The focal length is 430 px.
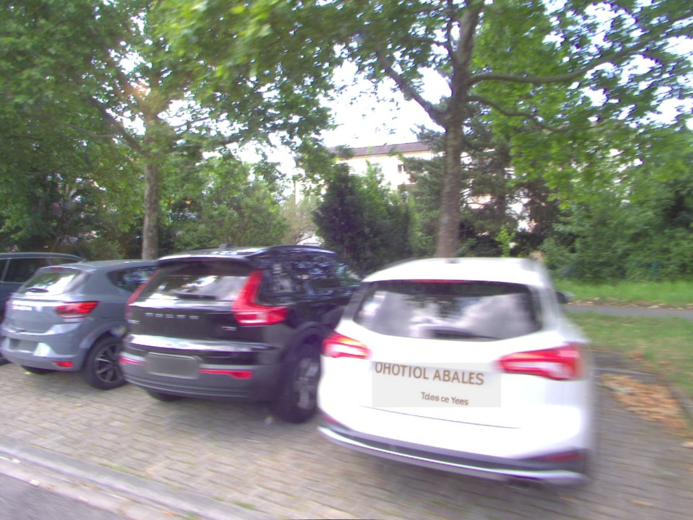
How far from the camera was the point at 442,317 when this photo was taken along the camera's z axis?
2577mm

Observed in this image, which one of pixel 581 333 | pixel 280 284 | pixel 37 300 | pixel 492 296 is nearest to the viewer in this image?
pixel 492 296

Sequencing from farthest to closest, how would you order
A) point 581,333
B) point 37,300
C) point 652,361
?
point 652,361 > point 37,300 > point 581,333

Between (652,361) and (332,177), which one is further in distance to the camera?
(332,177)

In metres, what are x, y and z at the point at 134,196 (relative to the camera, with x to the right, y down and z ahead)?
(-11.91, -3.40, 23.50)

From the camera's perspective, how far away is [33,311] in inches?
188

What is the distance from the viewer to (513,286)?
102 inches

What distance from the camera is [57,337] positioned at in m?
4.61

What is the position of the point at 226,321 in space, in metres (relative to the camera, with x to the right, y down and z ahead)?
(-0.99, 0.49, 3.47)

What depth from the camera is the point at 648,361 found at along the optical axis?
5.82 m

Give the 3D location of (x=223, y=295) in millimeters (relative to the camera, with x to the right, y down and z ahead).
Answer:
(-1017, 279, 3477)

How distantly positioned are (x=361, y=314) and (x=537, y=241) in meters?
25.8

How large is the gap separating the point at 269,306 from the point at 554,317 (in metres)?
2.13

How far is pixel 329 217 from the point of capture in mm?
15773

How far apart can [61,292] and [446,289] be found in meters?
4.40

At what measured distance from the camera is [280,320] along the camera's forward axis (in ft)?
12.0

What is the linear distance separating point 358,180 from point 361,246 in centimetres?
238

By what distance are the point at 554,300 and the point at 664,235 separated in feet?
62.6

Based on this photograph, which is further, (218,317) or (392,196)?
(392,196)

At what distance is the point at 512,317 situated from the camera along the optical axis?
252cm

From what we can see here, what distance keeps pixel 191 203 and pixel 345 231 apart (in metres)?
27.2

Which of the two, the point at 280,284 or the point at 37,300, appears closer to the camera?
the point at 280,284

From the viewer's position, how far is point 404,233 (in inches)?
647
